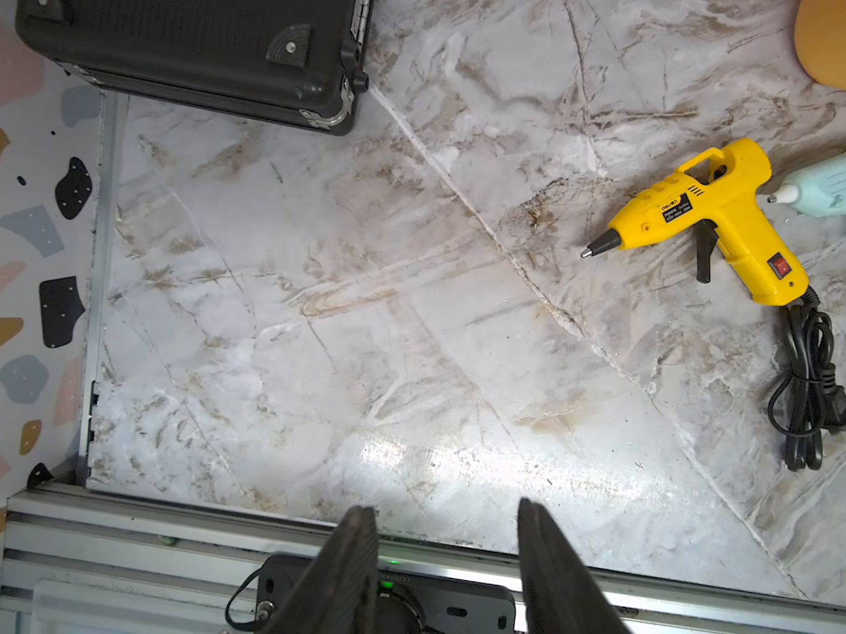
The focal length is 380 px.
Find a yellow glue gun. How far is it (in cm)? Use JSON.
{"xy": [714, 205], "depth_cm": 25.8}
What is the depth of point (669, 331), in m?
0.288
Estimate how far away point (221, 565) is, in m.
0.305
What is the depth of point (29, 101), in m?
0.291
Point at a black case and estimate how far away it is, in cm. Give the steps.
Pixel: (231, 33)
Edge pixels: (15, 23), (364, 44)
Size in pixels = √((364 − 15)² + (44 − 23)²) = 350 px
Real size ≈ 21.1 cm
Distance from the camera = focal length × real size / size in pixels = 380 × 21.1 / 350 = 22.9 cm
